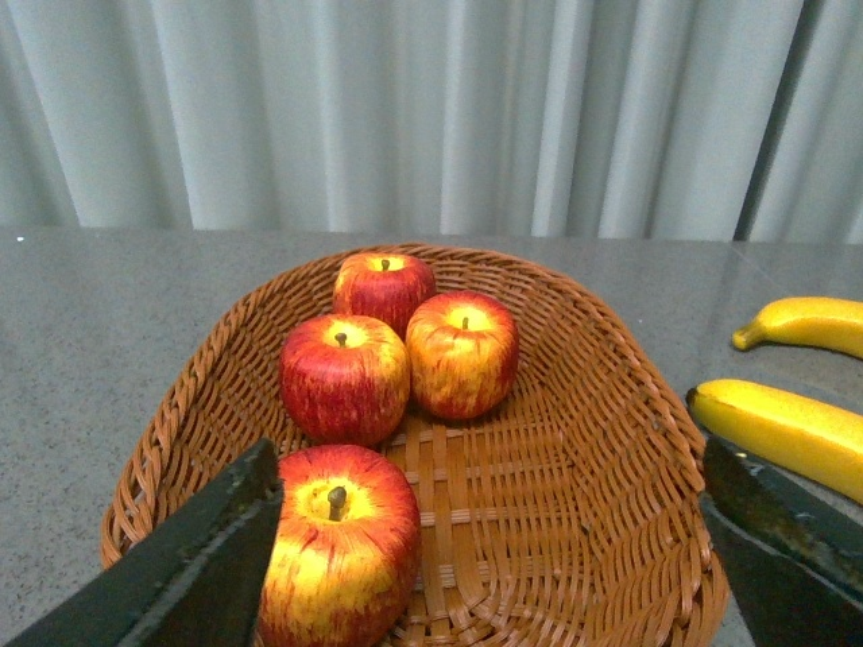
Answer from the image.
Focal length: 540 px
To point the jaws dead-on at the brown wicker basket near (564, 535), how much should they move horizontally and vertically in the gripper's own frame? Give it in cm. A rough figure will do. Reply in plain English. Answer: Shift 5 centimetres to the right and 14 centimetres down.
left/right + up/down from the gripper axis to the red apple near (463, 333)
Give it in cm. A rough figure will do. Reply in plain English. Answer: To center the red apple near (463, 333) on the tool axis, the gripper moves 1 centimetre to the right and 8 centimetres down.
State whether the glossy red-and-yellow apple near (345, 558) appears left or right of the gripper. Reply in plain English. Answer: left
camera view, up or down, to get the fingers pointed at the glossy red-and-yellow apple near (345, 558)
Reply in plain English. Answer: Down in the wrist-cam view.
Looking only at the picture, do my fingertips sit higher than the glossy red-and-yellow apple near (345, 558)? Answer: Yep.
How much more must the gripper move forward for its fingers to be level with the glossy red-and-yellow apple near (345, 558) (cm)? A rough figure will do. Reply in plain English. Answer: 3 centimetres forward.
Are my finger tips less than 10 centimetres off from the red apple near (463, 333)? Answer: nope
